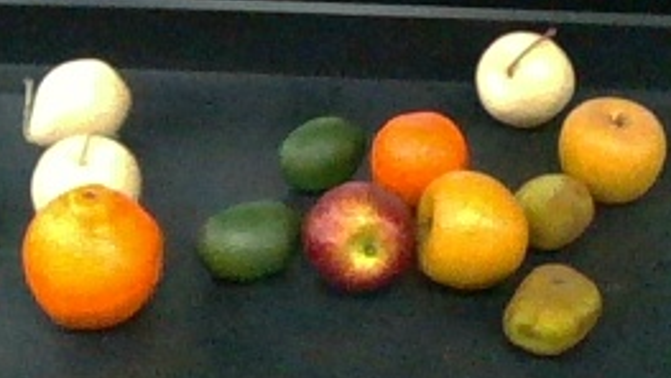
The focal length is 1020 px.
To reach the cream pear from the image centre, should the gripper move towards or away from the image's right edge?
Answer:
towards
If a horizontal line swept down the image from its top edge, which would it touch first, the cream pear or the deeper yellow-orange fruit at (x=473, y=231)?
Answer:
the cream pear
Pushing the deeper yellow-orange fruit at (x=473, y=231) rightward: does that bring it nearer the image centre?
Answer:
no
